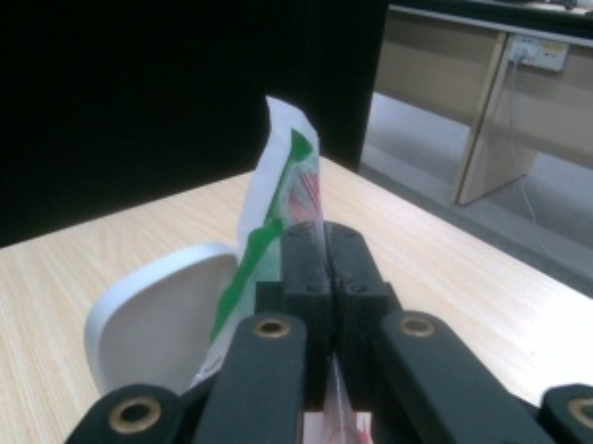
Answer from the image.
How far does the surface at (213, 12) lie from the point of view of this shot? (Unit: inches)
36.7 in
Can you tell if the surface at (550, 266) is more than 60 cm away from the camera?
Yes
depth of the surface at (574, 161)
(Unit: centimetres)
145.6 cm
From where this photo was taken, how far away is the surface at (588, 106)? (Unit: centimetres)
137.3 cm
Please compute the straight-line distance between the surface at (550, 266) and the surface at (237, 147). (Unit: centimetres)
120.1 cm
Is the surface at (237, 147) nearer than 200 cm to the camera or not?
Yes
